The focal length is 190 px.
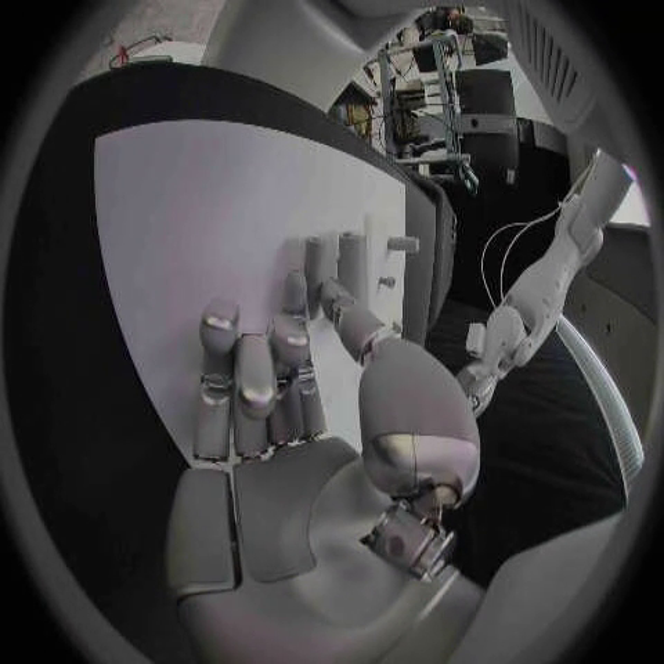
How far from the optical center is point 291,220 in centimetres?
12.4

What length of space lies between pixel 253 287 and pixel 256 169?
6.1 cm

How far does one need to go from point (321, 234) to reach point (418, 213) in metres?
0.36

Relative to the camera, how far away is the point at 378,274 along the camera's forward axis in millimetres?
241

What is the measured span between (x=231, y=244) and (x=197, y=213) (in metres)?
0.03

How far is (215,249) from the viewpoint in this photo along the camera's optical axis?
88 millimetres

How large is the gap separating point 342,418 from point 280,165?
236mm

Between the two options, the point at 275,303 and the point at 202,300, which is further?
the point at 275,303

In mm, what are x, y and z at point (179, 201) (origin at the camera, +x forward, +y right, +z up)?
(67, -75, 53)

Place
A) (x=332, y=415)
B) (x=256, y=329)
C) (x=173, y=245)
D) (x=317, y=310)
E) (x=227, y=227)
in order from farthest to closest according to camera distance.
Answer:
(x=332, y=415) → (x=317, y=310) → (x=256, y=329) → (x=227, y=227) → (x=173, y=245)

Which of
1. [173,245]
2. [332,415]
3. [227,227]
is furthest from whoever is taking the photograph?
[332,415]

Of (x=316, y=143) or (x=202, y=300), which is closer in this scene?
(x=202, y=300)

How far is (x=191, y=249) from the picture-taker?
0.08 m

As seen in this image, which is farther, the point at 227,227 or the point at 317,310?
the point at 317,310

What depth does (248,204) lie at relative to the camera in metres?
0.10

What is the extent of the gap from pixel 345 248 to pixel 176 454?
171 millimetres

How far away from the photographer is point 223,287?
3.83 inches

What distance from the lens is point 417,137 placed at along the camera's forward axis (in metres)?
0.78

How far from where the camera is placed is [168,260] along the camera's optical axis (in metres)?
0.07

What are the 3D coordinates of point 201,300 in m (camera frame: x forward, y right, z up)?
(0.088, -0.070, 0.013)

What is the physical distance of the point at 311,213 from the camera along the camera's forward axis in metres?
0.14

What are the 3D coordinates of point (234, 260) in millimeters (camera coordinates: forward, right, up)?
(99, -55, 34)

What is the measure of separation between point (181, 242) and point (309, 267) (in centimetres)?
8.7
